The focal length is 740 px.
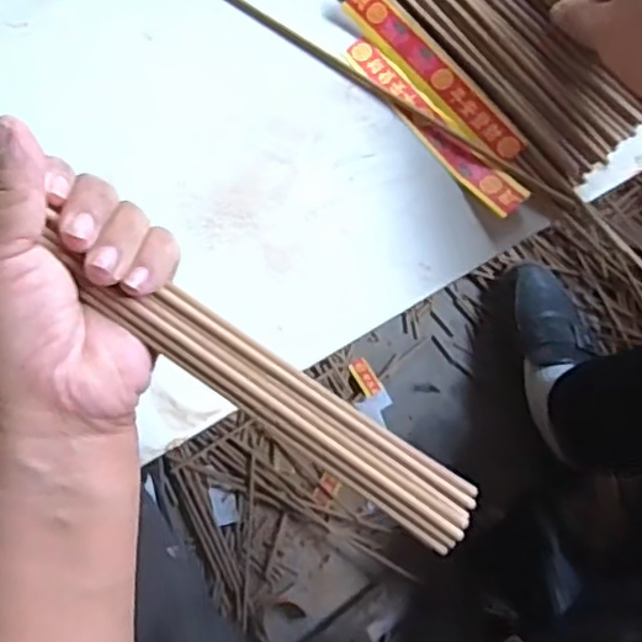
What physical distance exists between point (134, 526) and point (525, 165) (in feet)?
0.864

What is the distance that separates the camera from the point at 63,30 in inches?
14.92

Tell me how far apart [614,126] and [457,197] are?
8.9 cm

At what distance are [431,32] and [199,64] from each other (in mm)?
128

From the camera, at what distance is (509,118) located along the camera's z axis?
39.7cm

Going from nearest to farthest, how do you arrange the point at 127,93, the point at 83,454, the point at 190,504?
the point at 83,454 < the point at 127,93 < the point at 190,504

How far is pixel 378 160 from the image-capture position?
389 mm

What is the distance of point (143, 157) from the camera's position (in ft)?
1.217

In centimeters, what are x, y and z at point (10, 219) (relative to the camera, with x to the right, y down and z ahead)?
(-10.6, -3.4, 23.5)

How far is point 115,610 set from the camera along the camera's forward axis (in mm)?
278

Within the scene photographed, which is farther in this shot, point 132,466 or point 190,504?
point 190,504

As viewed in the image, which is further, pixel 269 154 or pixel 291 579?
pixel 291 579

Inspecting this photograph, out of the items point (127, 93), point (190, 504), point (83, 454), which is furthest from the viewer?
point (190, 504)

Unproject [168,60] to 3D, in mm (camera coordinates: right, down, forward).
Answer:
(-85, -144, 385)

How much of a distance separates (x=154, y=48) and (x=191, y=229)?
4.22 inches

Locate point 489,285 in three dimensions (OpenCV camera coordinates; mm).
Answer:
(178, -44, 840)

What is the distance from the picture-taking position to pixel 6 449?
0.790 ft

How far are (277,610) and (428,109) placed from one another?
0.543 m

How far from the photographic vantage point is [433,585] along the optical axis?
767 mm

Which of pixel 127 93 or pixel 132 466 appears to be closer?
pixel 132 466

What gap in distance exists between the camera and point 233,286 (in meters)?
0.369

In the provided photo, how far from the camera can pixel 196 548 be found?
75.8cm

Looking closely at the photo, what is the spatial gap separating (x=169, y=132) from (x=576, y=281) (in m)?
0.597
